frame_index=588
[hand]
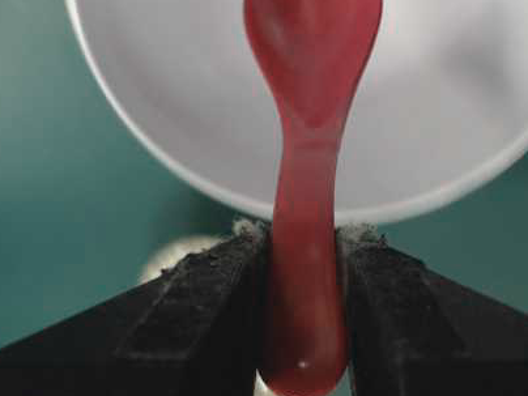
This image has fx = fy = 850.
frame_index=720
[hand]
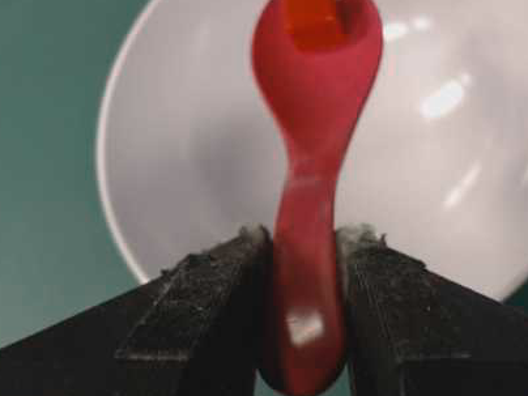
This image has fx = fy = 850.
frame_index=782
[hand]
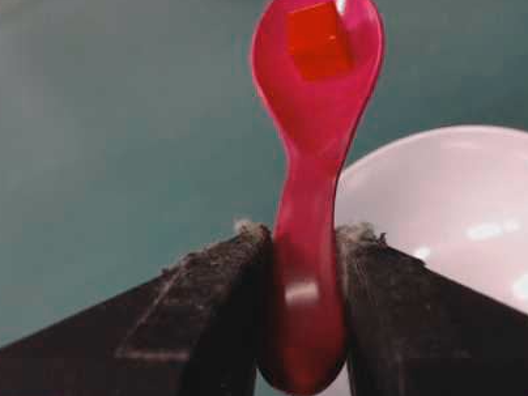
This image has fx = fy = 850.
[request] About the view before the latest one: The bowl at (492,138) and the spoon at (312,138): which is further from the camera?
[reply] bowl
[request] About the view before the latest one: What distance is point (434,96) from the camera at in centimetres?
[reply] 30
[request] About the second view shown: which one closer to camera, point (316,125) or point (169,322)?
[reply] point (169,322)
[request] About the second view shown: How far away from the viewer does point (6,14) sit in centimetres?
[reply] 41
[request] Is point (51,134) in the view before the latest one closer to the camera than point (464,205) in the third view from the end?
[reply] No.
